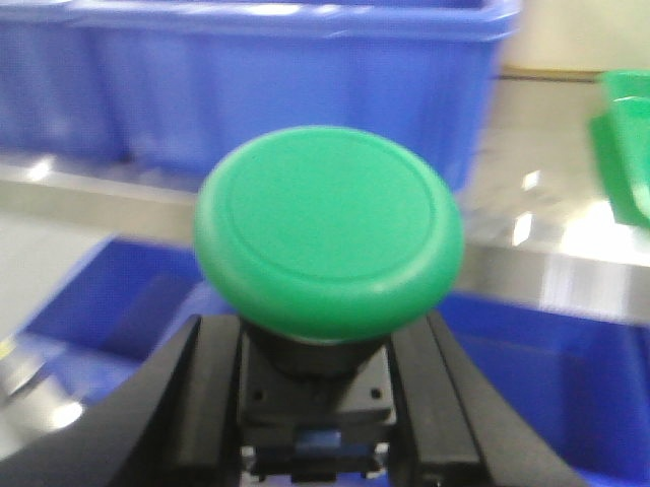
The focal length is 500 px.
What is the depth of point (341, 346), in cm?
8.5
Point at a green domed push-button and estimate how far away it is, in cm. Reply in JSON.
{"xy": [328, 232], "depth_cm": 7.6}
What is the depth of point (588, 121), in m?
0.564
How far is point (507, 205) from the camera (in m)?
0.442
